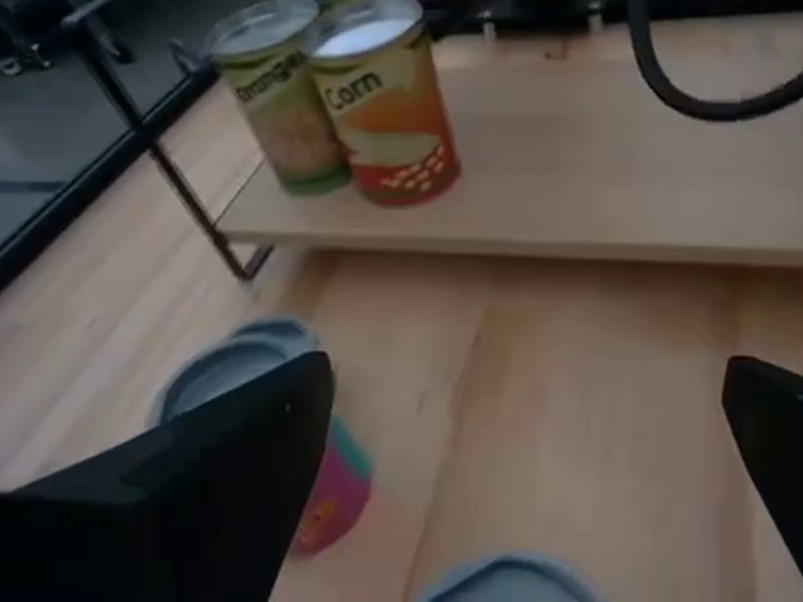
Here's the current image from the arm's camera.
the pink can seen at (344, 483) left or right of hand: left
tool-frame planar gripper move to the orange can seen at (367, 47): left by 0.07m, then up by 0.07m
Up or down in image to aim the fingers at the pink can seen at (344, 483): down
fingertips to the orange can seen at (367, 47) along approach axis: 0.21m
